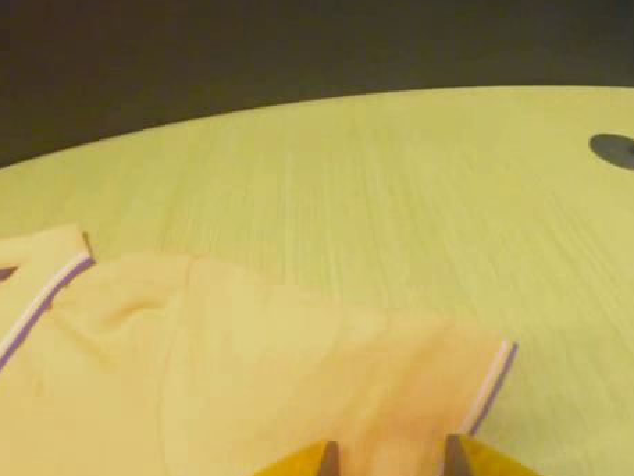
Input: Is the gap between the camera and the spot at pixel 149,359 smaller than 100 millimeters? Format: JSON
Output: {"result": false}
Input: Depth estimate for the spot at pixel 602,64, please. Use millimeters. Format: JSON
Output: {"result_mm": 337}
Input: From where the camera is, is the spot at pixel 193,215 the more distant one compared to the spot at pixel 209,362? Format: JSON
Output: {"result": true}
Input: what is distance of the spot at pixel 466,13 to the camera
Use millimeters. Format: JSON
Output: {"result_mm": 310}
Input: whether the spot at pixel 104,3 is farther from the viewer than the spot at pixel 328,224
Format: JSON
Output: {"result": true}
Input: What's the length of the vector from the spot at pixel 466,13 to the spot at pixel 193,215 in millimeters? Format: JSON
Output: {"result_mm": 278}
